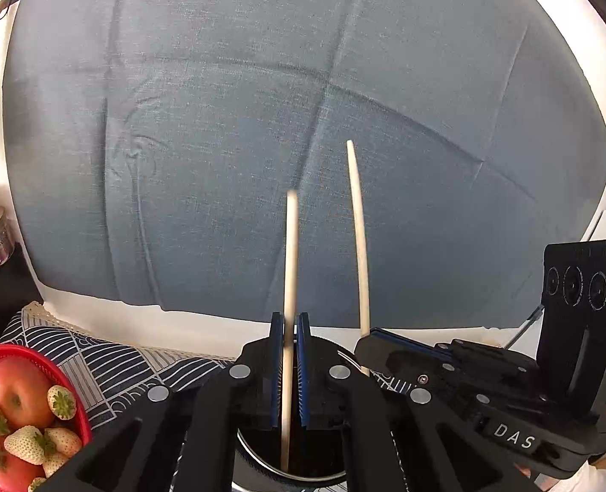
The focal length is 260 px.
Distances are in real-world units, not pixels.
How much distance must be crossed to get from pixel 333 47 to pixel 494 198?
0.273 m

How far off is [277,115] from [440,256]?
0.887 feet

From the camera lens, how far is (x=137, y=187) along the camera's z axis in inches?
8.40

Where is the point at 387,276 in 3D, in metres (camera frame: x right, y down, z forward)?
(0.111, 0.040, 0.331)

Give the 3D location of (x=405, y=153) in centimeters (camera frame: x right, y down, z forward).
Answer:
(10.0, -9.1, 23.2)

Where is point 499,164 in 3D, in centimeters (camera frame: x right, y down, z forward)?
(24.8, -10.4, 25.1)

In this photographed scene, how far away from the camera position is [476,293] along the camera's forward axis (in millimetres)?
398

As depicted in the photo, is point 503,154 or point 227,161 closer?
point 227,161

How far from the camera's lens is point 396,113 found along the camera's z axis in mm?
208

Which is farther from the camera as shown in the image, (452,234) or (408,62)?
(452,234)

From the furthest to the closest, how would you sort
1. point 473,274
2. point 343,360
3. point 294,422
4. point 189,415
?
point 473,274 > point 294,422 > point 343,360 > point 189,415

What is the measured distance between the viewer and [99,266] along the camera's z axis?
0.258 metres

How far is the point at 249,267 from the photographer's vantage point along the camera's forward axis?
29.1 centimetres

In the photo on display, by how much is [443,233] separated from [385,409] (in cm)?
29.2

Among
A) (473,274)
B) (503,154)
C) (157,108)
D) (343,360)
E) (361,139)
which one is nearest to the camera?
(343,360)

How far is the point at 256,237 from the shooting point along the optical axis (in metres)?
0.268

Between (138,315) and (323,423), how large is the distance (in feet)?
1.107

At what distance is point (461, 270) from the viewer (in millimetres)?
351

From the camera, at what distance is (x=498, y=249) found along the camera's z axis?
33.8 centimetres

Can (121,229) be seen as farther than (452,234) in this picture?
No

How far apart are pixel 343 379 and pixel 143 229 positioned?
25.4cm

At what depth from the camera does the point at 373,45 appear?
6.68 inches

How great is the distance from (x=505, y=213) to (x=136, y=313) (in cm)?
54.6
